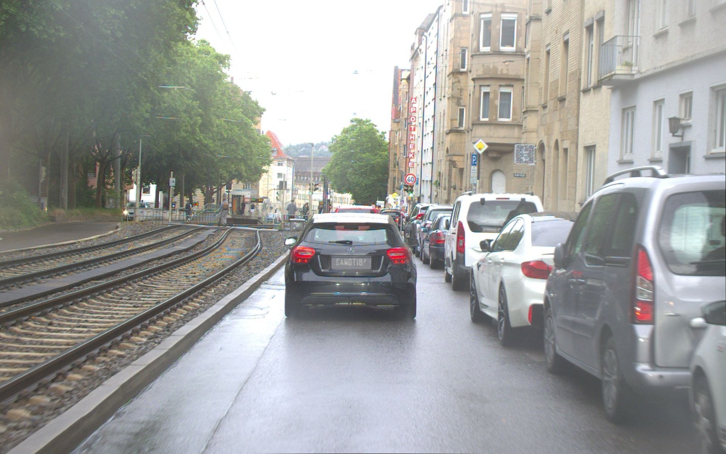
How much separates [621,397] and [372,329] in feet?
23.6

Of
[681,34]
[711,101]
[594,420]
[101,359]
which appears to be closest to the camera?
[594,420]

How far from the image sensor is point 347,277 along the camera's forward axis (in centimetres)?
1653

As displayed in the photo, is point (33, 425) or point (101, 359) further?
point (101, 359)

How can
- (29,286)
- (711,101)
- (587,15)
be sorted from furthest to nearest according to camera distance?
(587,15) → (711,101) → (29,286)

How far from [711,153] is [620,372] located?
1646cm

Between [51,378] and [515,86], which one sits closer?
[51,378]

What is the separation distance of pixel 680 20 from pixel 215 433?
70.4 feet

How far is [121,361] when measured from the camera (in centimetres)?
1232

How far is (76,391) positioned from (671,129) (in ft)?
67.2

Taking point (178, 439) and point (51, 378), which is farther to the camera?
point (51, 378)

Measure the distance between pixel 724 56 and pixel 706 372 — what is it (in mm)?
17510

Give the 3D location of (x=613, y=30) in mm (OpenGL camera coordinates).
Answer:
(6921, 5208, -35417)

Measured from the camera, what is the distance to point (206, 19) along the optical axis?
195ft

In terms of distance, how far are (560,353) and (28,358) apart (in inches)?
205

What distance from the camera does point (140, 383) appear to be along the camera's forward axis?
10005mm

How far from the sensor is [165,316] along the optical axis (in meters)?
16.9

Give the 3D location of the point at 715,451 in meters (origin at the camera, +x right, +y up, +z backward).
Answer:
(2.04, -1.31, -7.46)

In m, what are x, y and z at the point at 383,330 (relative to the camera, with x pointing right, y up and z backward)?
(0.29, -1.35, -16.17)

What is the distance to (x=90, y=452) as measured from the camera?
26.2 ft

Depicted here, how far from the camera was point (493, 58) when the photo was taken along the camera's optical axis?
2490 inches

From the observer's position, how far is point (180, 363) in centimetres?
1215

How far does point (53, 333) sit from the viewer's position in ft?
49.4
